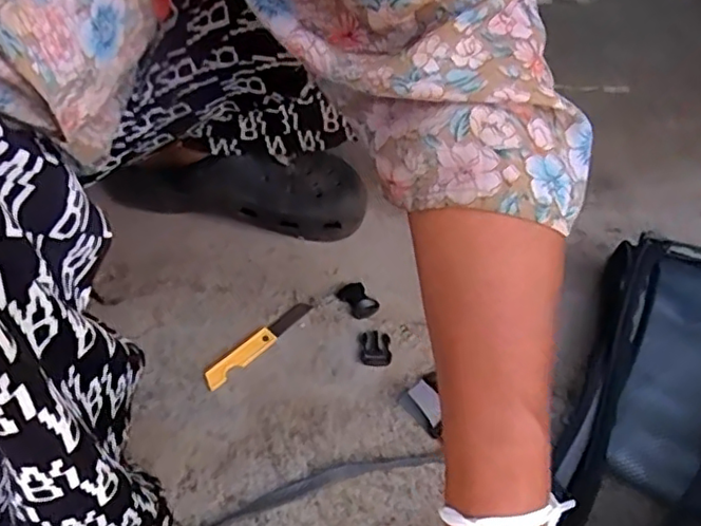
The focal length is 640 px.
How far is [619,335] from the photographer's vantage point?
51.6 cm

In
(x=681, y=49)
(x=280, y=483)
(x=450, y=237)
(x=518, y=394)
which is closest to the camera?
(x=518, y=394)

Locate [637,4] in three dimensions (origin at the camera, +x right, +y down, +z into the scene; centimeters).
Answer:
(43.0, -38.8, 96.0)

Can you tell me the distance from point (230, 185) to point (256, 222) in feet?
0.143

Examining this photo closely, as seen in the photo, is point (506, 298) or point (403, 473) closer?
point (506, 298)

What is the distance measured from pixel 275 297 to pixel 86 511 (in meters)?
0.328

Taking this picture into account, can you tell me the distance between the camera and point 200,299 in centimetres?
57.6

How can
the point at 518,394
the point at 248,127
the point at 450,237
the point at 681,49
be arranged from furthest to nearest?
the point at 681,49
the point at 248,127
the point at 450,237
the point at 518,394

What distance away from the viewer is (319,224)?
0.613 metres

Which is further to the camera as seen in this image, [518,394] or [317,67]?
[317,67]

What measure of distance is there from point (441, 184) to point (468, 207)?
0.057ft

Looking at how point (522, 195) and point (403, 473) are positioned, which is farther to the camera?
point (403, 473)

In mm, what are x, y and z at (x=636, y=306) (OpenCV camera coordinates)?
(232, 36, 518)

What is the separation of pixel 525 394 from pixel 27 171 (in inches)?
7.80

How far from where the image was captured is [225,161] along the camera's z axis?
57.8 cm

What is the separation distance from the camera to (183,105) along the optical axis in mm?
447

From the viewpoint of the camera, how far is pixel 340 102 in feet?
1.051

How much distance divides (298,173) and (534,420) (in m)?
0.423

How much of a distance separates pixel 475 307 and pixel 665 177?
55.9cm

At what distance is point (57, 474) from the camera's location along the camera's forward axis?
229 millimetres

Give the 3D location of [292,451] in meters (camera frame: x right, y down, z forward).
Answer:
(-0.044, 0.145, 0.491)

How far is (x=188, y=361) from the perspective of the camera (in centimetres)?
54.4

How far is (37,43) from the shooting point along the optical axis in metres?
0.233
